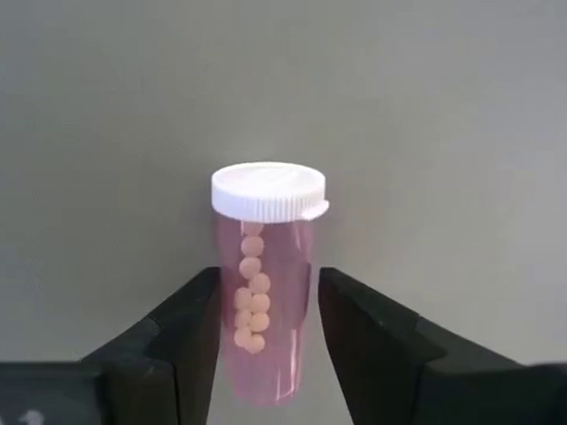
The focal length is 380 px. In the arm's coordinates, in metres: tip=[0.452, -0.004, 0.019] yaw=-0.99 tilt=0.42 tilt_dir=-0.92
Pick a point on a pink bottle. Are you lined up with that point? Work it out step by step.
Pink bottle: pixel (262, 300)
Going straight down, the gripper lands at: (271, 283)
Gap right in the image ~ -0.007 m
Gap up in the image ~ 0.001 m
Image right, in the arm's axes = (cos(yaw), sin(yaw)) = (cos(-0.99), sin(-0.99)) = (0.549, -0.836)
Image up, in the arm's axes = (-sin(yaw), cos(yaw)) = (0.836, 0.549)
Move = gap right * image right + gap up * image up = -0.007 * (0.549, -0.836) + 0.001 * (0.836, 0.549) = (-0.003, 0.006) m
New position = tip + move = (0.452, -0.004) + (-0.003, 0.006) = (0.449, 0.002) m
Length of the move = sqrt((-0.003)**2 + 0.006**2) = 0.007 m
Lined up (within 0.02 m)? 0.007 < 0.02, so yes
